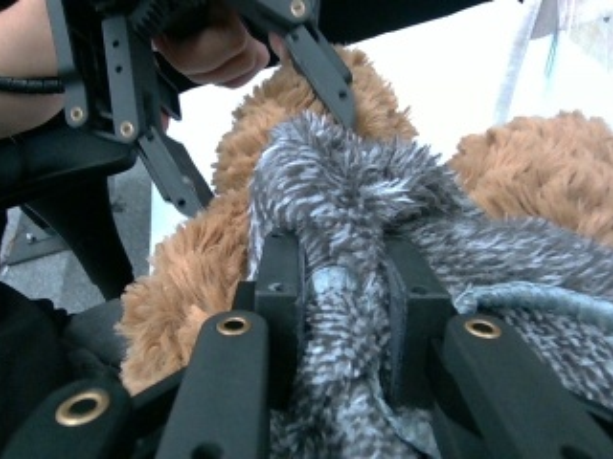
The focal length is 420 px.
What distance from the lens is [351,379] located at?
0.249 feet

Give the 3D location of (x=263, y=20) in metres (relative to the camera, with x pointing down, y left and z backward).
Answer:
(-0.081, 0.017, -0.160)

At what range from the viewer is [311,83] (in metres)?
0.155

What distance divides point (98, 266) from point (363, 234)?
0.592 meters

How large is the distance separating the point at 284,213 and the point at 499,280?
0.050 meters

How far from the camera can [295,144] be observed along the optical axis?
10.4cm

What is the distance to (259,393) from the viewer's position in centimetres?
5.5

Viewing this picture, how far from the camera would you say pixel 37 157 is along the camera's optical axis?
452mm

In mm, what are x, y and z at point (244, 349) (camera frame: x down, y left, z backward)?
(18, 9, -63)

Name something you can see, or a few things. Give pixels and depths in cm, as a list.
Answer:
- grey cloth (347, 209): 9.6 cm

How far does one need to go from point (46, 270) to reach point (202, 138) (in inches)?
45.91

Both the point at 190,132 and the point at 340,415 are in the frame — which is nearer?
the point at 340,415

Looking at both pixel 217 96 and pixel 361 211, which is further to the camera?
pixel 217 96

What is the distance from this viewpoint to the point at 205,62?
0.625 ft

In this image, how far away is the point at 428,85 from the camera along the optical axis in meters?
0.484

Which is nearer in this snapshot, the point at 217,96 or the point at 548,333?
the point at 548,333

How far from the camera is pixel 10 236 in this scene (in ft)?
4.808

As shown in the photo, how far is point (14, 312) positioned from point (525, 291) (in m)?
0.432
